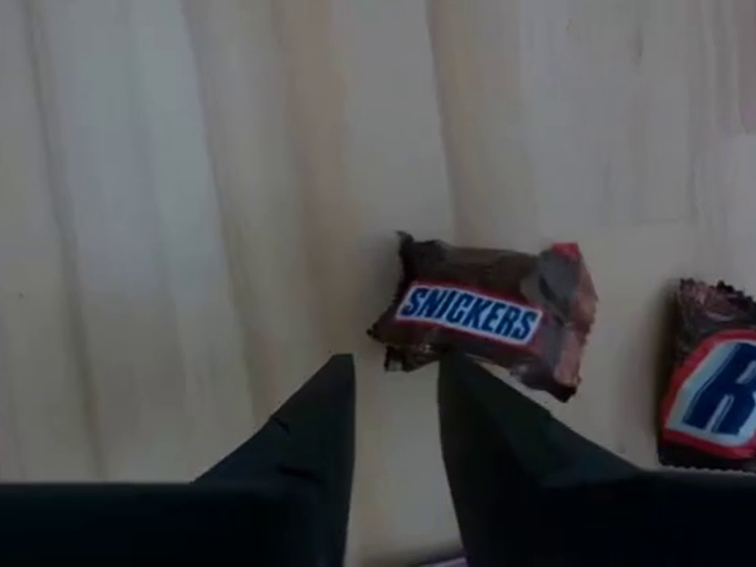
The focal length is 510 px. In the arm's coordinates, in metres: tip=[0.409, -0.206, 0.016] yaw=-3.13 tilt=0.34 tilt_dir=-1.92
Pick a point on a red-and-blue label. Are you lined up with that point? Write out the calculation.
Red-and-blue label: at (737, 383)
Where the gripper would land: (369, 358)
Gap right in the image ≈ 0.087 m
Gap up in the image ≈ -0.005 m
Image right, in the arm's axes = (cos(yaw), sin(yaw)) = (cos(-3.13), sin(-3.13)) = (-1.000, -0.012)
Image up, in the arm's axes = (-sin(yaw), cos(yaw)) = (0.012, -1.000)
Move = gap right × image right + gap up × image up = 0.087 × (-1.000, -0.012) + (-0.005) × (0.012, -1.000) = (-0.087, 0.004) m
Goal = tip + move = (0.409, -0.206) + (-0.087, 0.004) = (0.322, -0.202) m
Distance to move = √((-0.087)² + 0.004²) = 0.087 m
Lined up (within 0.02 m)? 0.087 ≥ 0.02, so no
